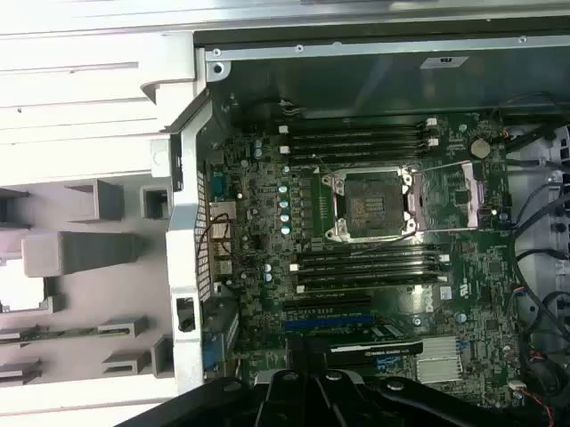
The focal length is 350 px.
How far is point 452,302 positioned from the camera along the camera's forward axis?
1.180ft

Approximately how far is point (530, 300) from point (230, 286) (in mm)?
315

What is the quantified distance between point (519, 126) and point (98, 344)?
0.506 metres

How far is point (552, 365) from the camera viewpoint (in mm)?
350

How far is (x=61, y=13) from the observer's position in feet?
1.248

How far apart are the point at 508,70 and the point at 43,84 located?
1.474ft

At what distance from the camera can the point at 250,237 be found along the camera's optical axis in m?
0.356

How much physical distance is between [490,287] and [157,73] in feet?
1.184

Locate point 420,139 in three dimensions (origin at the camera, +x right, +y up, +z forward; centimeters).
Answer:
(14.1, 8.2, 36.1)

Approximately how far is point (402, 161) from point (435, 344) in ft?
0.615

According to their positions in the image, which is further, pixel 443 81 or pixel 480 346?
pixel 480 346

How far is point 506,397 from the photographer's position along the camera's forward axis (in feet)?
1.172

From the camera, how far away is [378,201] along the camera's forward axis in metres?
0.360

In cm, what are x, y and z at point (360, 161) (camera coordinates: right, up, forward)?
(7.9, 5.9, 36.2)

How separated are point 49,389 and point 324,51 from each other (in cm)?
41.6

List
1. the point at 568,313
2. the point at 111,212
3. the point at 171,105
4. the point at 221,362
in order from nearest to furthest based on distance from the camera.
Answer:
the point at 171,105, the point at 221,362, the point at 111,212, the point at 568,313

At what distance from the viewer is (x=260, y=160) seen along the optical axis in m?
0.361

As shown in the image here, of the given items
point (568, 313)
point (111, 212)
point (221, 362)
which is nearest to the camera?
point (221, 362)

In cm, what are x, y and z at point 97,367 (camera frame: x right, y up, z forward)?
(-19.2, -15.4, 36.0)

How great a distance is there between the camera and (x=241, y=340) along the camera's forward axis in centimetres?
35.3

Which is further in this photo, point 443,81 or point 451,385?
point 451,385

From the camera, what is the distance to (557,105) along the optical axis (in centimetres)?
35.9

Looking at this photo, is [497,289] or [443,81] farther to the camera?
[497,289]
